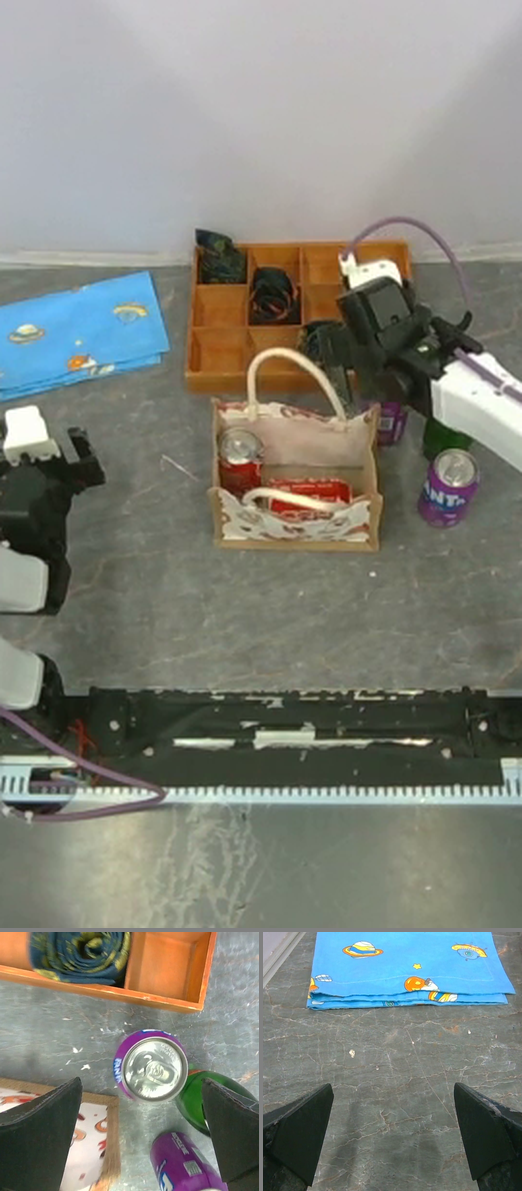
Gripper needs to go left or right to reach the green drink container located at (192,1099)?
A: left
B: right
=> B: right
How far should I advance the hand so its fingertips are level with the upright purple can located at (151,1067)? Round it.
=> 2 centimetres
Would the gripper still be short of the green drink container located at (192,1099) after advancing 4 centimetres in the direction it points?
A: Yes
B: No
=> B: No
